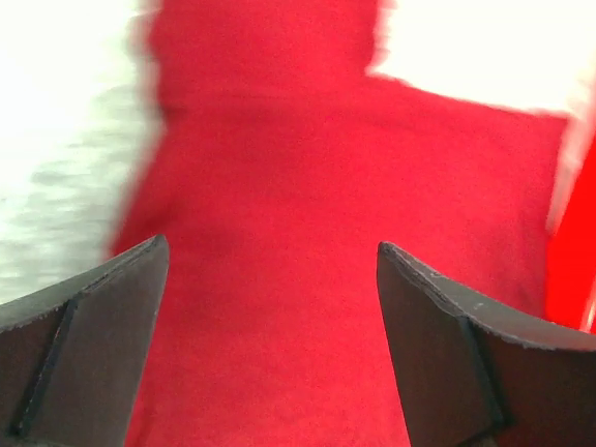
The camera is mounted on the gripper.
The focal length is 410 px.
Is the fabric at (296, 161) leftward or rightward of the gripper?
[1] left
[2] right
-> 2
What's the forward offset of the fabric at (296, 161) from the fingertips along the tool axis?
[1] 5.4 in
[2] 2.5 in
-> 1
